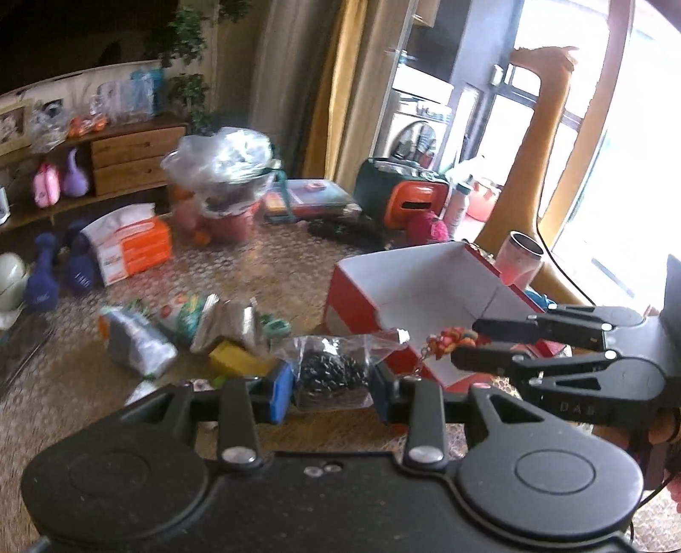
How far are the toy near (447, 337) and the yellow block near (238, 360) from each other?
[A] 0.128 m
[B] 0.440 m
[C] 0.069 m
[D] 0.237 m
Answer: [D] 0.237 m
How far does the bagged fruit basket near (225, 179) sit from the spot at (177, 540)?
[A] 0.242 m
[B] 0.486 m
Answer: [B] 0.486 m
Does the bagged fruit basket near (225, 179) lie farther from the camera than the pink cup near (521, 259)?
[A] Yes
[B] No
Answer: [B] No
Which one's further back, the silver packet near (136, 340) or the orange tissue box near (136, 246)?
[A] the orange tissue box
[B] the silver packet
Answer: [A] the orange tissue box
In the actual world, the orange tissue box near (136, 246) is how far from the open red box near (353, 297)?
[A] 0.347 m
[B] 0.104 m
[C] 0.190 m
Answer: [A] 0.347 m
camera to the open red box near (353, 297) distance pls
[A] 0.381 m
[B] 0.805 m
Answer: [A] 0.381 m
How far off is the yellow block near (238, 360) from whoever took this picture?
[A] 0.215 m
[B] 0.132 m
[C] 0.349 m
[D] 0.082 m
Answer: [C] 0.349 m
